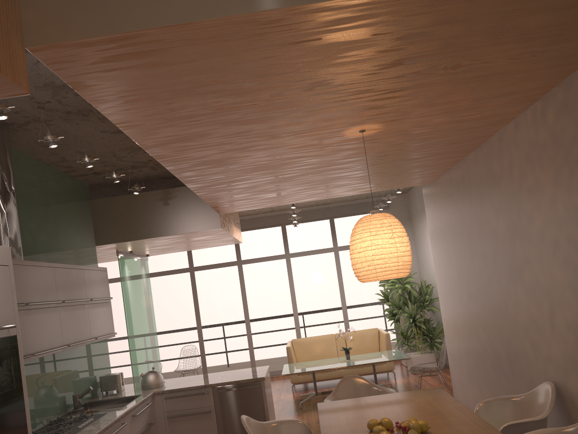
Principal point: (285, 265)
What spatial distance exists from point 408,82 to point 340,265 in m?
7.81

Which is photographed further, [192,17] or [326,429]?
[326,429]

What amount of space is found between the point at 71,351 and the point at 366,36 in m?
4.35

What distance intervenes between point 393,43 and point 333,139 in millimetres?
1376

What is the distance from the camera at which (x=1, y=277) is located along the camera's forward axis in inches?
115

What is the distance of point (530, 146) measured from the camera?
3.47 meters

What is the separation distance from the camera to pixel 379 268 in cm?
319

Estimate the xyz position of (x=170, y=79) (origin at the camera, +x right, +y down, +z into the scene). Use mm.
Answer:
(-516, -831, 2233)

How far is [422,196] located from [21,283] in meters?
7.24

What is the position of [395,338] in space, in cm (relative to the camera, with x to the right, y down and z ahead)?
(209, 138, 941)

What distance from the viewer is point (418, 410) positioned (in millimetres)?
3526

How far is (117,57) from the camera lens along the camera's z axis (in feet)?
6.46

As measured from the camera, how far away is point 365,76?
2.50m

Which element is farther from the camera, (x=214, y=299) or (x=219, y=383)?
(x=214, y=299)

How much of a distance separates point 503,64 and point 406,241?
1.16 meters

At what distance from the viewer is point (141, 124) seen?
2.73m

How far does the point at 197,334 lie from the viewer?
10.4 meters

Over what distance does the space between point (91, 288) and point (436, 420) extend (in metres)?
3.42

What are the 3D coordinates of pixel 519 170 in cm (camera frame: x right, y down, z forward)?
(173, -70, 369)

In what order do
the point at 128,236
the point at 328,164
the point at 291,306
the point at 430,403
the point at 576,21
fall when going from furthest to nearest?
1. the point at 291,306
2. the point at 128,236
3. the point at 328,164
4. the point at 430,403
5. the point at 576,21

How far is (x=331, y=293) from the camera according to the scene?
1038 centimetres

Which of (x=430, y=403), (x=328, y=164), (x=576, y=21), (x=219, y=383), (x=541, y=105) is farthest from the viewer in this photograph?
(x=219, y=383)

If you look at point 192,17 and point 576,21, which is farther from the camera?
point 576,21
